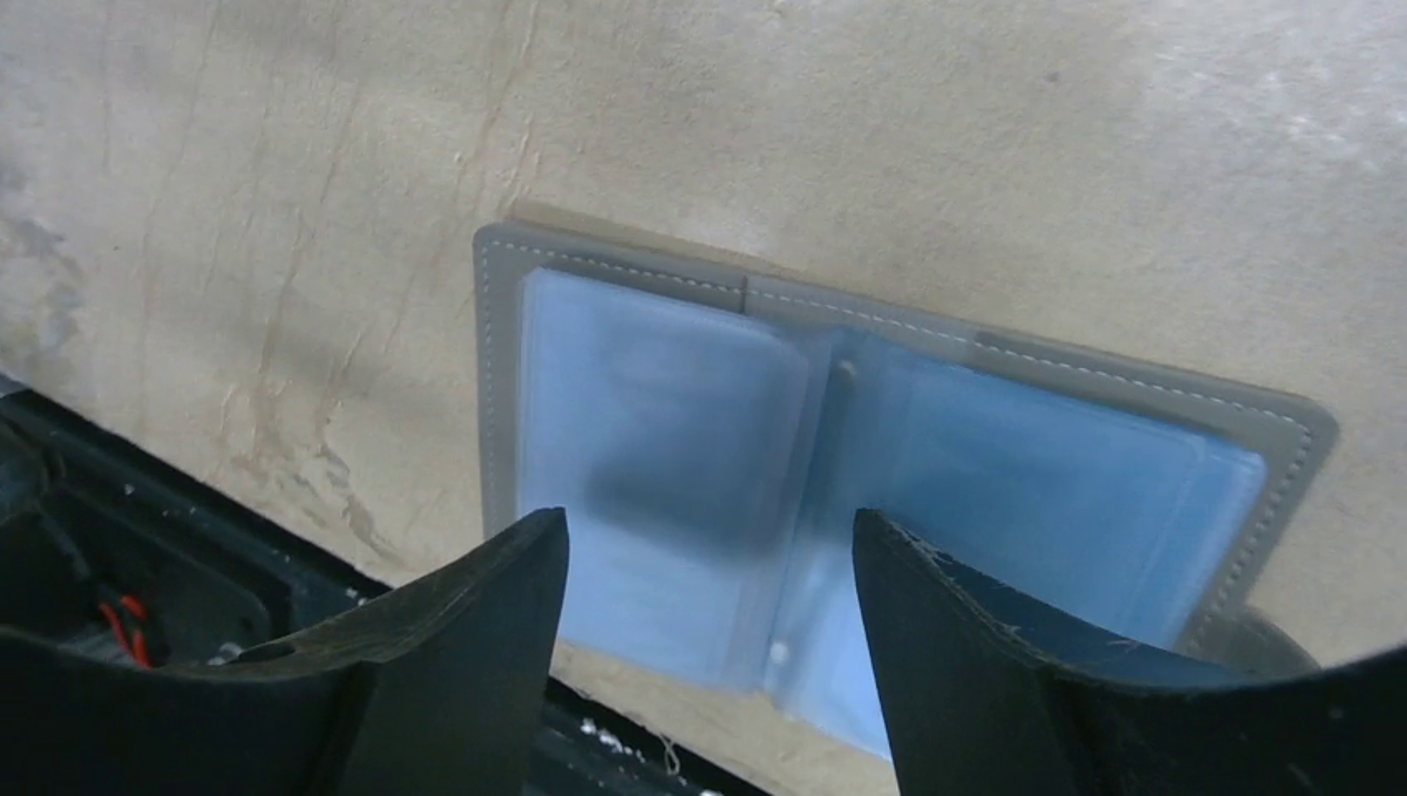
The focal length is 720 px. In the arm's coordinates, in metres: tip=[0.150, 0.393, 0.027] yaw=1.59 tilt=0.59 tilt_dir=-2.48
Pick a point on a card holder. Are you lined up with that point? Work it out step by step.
Card holder: pixel (720, 405)
Where the gripper would land: (721, 517)
Offset right in the picture ≈ 0.001 m
Offset up in the picture ≈ 0.027 m
Picture right, in the arm's axes = (cos(yaw), sin(yaw)) = (cos(1.59), sin(1.59)) = (-0.019, 1.000)
Picture up, in the arm's axes = (-sin(yaw), cos(yaw)) = (-1.000, -0.019)
Move = offset right × picture right + offset up × picture up = 0.001 × (-0.019, 1.000) + 0.027 × (-1.000, -0.019) = (-0.027, 0.000) m
New position = tip + move = (0.150, 0.393) + (-0.027, 0.000) = (0.123, 0.393) m
Distance to move = √((-0.027)² + 0.000²) = 0.027 m
Lined up (within 0.02 m)? 0.027 ≥ 0.02, so no
